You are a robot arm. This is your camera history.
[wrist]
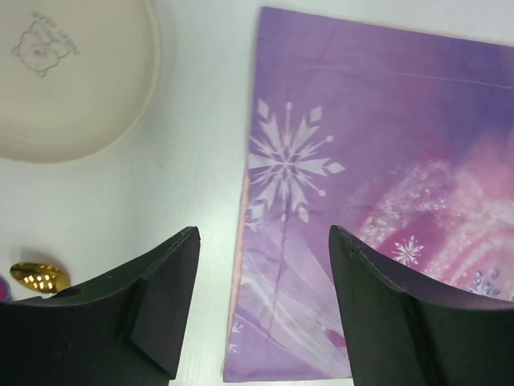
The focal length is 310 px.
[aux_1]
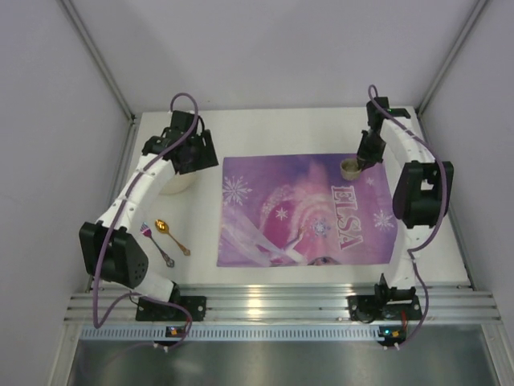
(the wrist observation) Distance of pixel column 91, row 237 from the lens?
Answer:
31.1 cm.
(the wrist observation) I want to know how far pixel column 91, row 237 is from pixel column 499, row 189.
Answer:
46.3 cm.
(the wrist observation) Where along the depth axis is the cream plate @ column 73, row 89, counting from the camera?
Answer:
27.8 cm.
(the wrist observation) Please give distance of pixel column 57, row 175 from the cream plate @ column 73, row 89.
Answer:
8.0 cm.
